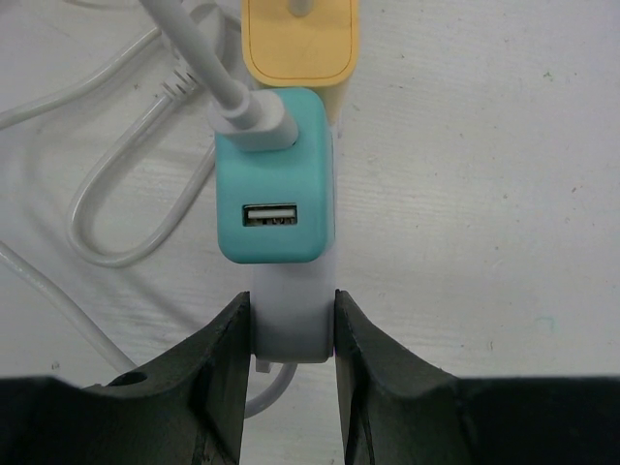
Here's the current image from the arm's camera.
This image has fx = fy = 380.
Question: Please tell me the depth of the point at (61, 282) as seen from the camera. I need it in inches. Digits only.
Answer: 8

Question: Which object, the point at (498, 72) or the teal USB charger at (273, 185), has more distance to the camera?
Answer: point at (498, 72)

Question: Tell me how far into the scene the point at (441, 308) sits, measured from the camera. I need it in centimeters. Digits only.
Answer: 22

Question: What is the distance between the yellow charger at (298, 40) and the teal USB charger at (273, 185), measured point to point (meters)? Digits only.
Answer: 0.05

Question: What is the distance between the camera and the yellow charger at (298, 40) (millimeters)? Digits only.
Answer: 114

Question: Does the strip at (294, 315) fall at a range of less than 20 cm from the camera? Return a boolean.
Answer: True

